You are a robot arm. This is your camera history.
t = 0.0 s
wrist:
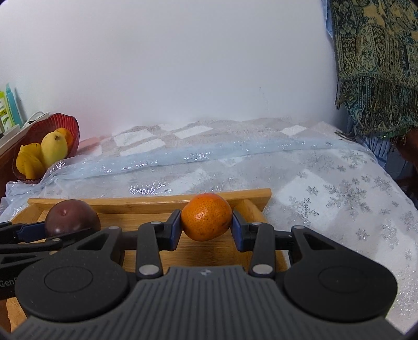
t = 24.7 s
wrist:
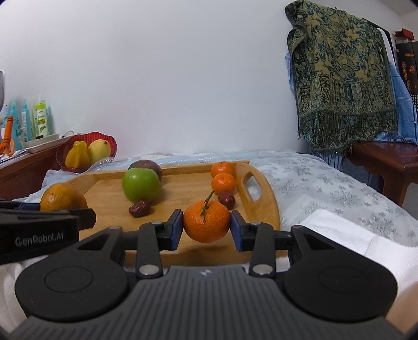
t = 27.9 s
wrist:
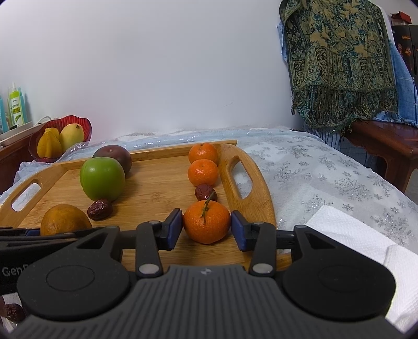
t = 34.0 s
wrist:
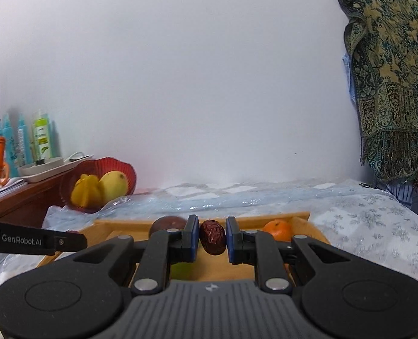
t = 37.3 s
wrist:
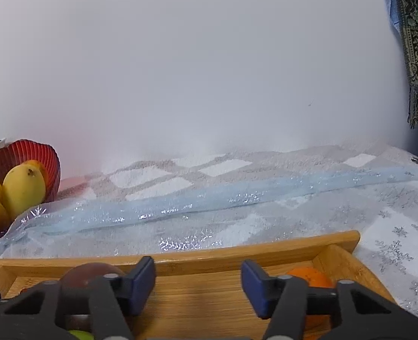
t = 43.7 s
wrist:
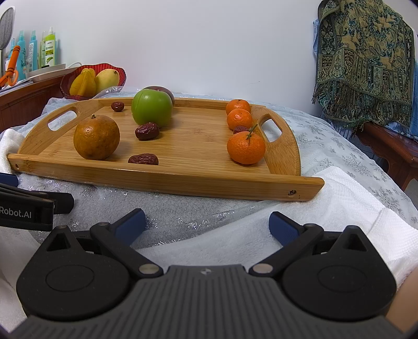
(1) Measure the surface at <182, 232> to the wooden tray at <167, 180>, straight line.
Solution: 4.4cm
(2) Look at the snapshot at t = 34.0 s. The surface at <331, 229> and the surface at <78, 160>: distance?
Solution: 75.5cm
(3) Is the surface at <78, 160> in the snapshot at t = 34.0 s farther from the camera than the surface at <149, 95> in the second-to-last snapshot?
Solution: yes
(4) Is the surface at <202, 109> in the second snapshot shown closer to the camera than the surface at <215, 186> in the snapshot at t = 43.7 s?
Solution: no
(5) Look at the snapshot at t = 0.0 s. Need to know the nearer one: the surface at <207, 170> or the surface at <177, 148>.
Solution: the surface at <207, 170>
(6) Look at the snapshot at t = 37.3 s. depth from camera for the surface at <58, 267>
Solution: 22.6cm
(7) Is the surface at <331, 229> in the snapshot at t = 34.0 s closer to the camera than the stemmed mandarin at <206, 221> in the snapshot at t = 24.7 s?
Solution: no
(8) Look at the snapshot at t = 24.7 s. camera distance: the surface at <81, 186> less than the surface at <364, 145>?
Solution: yes
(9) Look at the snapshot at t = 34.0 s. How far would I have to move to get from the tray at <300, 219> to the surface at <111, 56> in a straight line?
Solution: 76.7cm
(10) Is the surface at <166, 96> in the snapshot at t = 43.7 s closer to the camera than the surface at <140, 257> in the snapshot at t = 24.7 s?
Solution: no
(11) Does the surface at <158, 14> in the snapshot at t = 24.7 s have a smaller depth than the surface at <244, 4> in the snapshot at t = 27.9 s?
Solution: no
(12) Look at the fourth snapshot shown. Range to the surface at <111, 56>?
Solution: 67.0cm
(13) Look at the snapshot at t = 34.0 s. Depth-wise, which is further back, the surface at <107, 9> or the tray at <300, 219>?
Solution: the surface at <107, 9>
